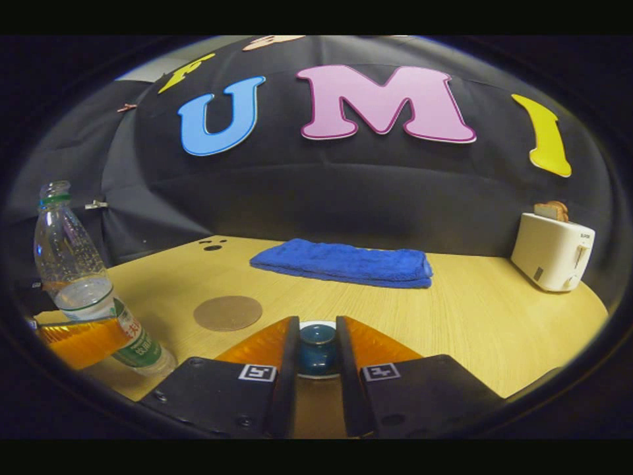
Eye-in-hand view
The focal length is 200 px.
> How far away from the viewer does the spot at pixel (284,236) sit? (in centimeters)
Roughly 54.9 centimeters.
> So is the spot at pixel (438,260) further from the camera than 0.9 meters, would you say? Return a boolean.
False
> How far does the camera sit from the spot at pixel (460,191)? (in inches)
Roughly 13.2 inches.
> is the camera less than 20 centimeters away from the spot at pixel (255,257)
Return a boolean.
False
